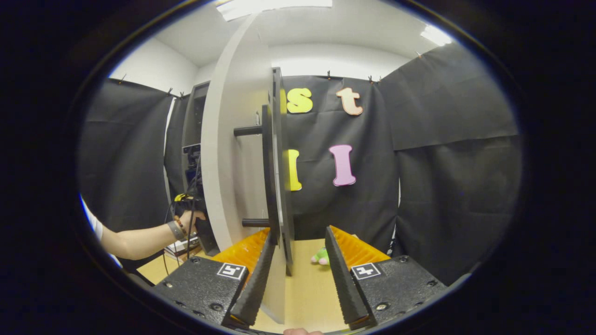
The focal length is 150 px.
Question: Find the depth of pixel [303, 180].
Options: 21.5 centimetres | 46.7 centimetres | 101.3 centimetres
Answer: 101.3 centimetres

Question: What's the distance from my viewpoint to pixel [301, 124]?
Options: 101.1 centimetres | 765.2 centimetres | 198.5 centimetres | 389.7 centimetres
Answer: 101.1 centimetres

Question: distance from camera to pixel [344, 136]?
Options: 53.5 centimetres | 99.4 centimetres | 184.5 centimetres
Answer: 99.4 centimetres

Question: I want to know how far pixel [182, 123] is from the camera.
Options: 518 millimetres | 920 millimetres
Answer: 920 millimetres

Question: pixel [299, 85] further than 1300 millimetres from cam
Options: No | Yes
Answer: No

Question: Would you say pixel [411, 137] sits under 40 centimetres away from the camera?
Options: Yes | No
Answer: No

